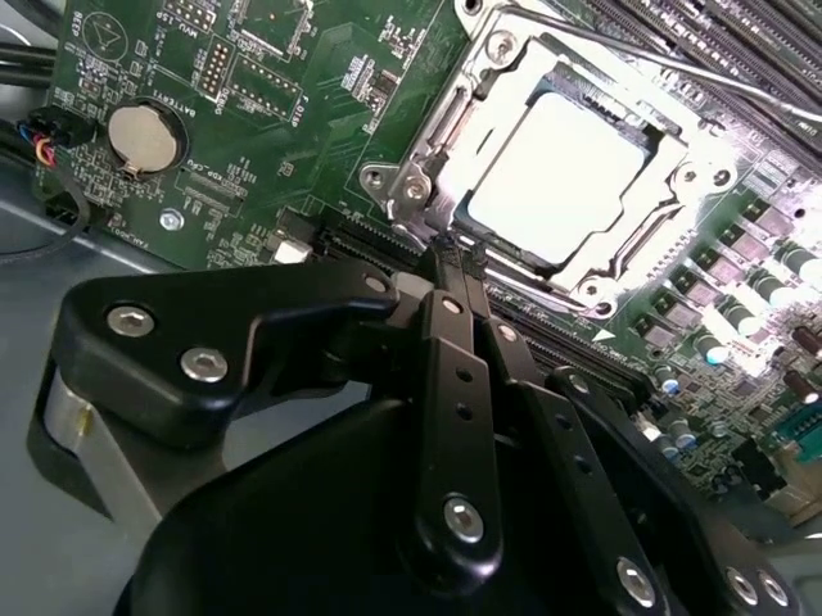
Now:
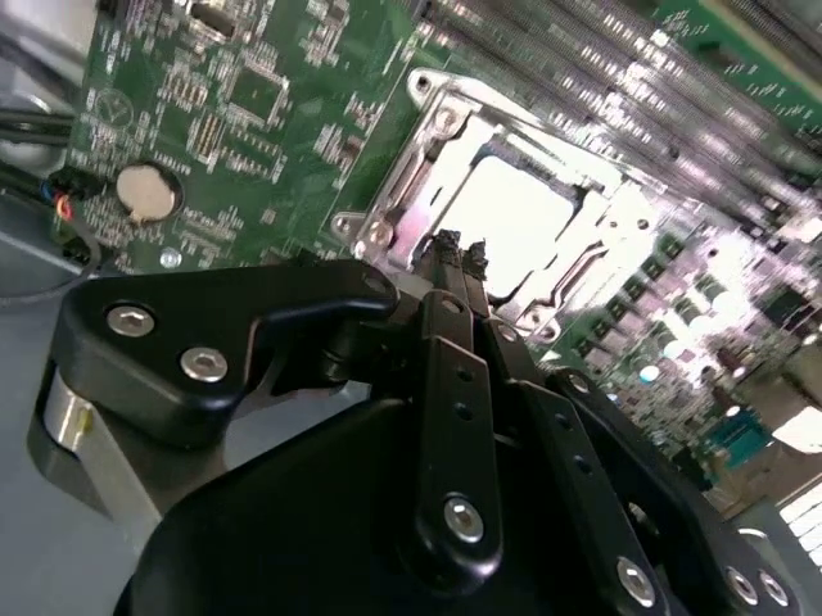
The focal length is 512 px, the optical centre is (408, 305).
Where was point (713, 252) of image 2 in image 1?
[801, 211]
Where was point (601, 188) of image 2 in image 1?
[678, 131]
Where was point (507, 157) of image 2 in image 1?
[570, 93]
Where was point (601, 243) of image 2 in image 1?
[673, 199]
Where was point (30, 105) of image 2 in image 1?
[7, 36]
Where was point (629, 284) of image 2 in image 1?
[699, 251]
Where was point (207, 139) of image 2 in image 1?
[215, 72]
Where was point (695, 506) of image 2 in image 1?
on the gripper
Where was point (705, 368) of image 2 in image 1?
[778, 350]
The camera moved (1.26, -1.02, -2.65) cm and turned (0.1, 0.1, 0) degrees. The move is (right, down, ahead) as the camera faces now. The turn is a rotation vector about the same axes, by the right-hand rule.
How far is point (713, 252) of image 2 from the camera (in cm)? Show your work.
Match in image 1: (801, 211)
Lens distortion: small
Without the rotation = (801, 211) rotated by (-0.1, -0.1, 0) degrees = (799, 212)
Disparity in x = 799 - 713 = 86 px
Pixels from centre = 799 - 408 = 391 px
Depth = (focal length * move right - pixels from centre * move ahead) / disparity = (512 * 1.26 - 391 * (-2.65)) / 86 = (645.12 - (-1036.15)) / 86 = 1681.27 / 86 = 19.5 cm
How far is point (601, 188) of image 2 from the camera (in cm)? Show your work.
Match in image 1: (678, 131)
Lens distortion: small
Without the rotation = (678, 131) rotated by (-0.1, -0.1, 0) degrees = (677, 132)
Disparity in x = 677 - 601 = 76 px
Pixels from centre = 677 - 408 = 269 px
Depth = (focal length * move right - pixels from centre * move ahead) / disparity = (512 * 1.26 - 269 * (-2.65)) / 76 = (645.12 - (-712.85)) / 76 = 1357.97 / 76 = 17.9 cm
